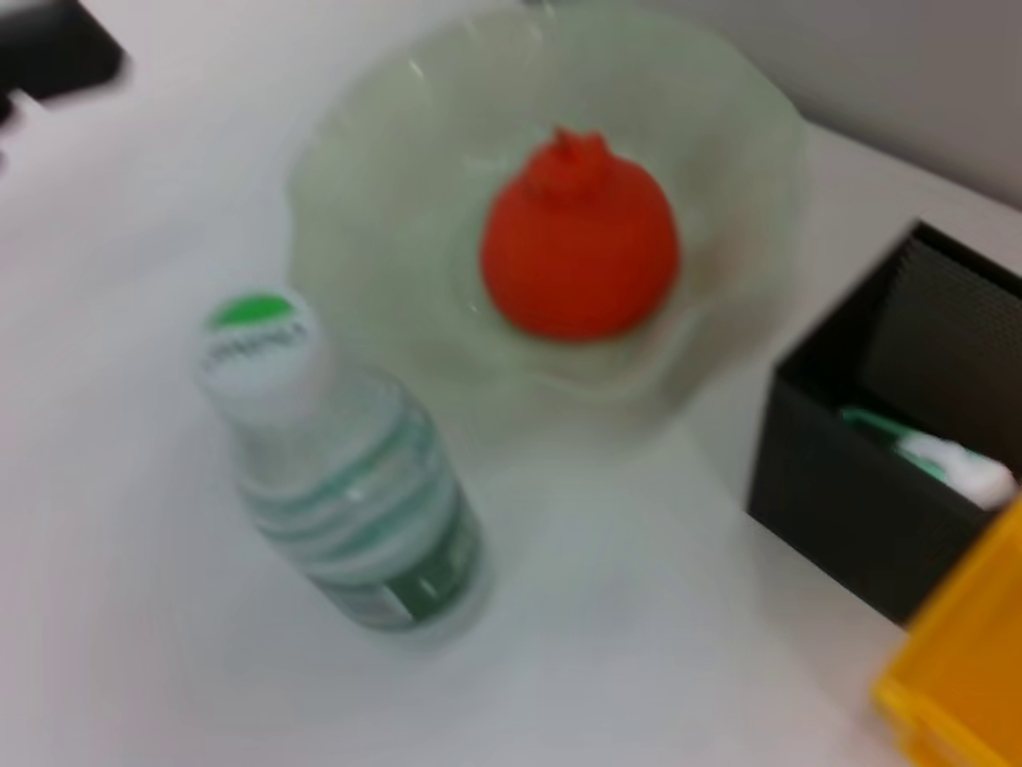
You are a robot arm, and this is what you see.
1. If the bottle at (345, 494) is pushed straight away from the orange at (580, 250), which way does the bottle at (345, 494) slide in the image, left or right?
Left.
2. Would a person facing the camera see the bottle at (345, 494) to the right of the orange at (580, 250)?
Yes.
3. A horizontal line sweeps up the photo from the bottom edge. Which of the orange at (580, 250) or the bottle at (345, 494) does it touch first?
The bottle.
